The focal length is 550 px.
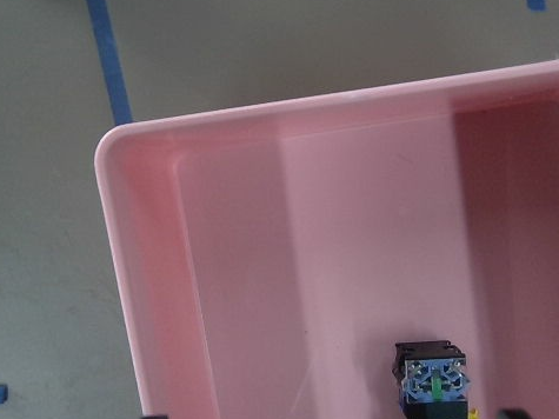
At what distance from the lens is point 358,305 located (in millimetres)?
308

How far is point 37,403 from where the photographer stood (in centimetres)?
31.7

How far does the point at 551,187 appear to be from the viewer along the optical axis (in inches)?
11.85

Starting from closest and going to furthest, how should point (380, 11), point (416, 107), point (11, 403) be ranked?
point (416, 107)
point (380, 11)
point (11, 403)

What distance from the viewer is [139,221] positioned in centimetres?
23.2

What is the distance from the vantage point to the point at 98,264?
309 mm

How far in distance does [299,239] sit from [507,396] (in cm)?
15.3

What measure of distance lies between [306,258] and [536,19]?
0.585 ft

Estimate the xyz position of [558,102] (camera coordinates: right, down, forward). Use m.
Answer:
(0.152, -0.058, 0.297)

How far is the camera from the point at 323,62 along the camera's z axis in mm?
297

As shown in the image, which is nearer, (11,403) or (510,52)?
(510,52)

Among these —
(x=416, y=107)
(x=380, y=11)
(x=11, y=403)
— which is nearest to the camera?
(x=416, y=107)

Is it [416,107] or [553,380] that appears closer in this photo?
[416,107]

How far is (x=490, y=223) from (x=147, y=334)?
7.66 inches

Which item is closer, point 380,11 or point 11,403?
point 380,11

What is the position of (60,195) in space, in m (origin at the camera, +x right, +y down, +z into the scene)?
(-0.121, -0.007, 0.306)

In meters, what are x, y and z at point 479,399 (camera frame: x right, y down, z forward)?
(0.117, 0.111, 0.313)

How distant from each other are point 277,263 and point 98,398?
0.132 meters

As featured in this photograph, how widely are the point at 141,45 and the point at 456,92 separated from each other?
0.169m

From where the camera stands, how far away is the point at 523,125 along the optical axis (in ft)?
0.978

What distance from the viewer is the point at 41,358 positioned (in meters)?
0.315

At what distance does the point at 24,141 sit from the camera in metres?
0.303

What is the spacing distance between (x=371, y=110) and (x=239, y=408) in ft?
0.607
